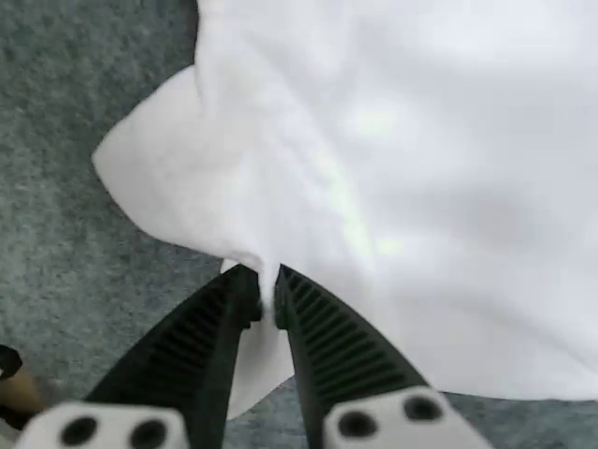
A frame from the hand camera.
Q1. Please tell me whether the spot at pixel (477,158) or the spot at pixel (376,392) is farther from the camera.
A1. The spot at pixel (477,158)

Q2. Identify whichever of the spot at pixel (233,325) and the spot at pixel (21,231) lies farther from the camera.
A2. The spot at pixel (21,231)

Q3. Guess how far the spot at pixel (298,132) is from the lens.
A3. About 123 mm

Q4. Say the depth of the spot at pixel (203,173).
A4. About 130 mm

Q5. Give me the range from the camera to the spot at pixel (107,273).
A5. About 163 mm

